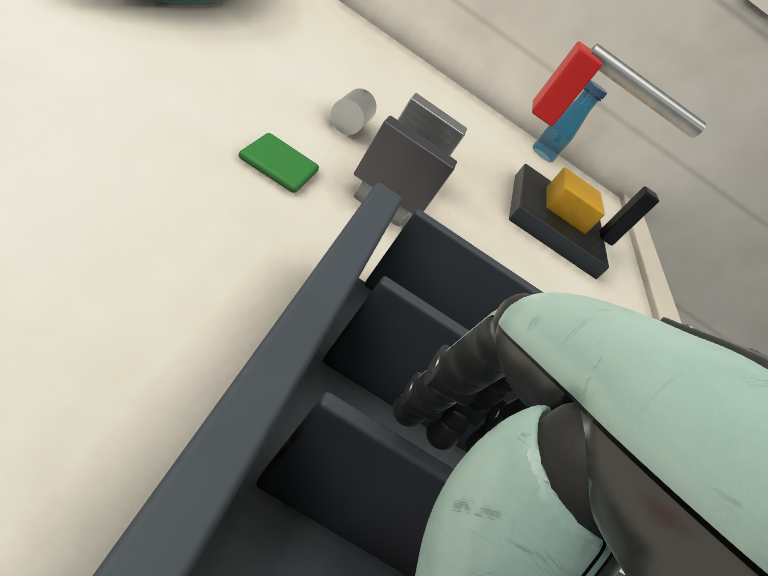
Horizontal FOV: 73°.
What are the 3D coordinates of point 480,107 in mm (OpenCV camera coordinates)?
(162, -303, 877)

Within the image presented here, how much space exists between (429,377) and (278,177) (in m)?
0.29

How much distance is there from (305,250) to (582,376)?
1.027ft

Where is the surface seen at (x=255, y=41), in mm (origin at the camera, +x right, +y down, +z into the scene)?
(-145, -279, 592)

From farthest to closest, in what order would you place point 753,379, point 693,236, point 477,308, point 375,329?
1. point 693,236
2. point 477,308
3. point 375,329
4. point 753,379

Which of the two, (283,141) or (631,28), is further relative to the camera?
(631,28)

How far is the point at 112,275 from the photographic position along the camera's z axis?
284 mm

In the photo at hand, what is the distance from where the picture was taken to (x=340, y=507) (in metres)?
0.22

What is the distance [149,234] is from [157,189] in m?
0.04

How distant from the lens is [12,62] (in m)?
0.36

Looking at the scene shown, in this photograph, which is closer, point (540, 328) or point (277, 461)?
point (540, 328)

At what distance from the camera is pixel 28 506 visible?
0.20 m

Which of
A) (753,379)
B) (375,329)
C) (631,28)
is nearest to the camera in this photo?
(753,379)

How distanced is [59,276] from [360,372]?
0.16 m

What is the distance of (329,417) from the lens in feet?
0.63

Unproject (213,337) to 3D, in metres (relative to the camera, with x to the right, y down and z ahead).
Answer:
(-0.095, 0.027, 0.290)

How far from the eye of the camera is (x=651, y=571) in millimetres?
62

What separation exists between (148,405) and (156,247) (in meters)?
0.11

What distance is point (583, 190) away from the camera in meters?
0.64

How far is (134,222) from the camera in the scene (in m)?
0.32

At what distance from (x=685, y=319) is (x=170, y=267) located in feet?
3.35

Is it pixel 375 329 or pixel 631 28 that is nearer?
pixel 375 329

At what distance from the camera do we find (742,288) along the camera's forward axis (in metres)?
0.97
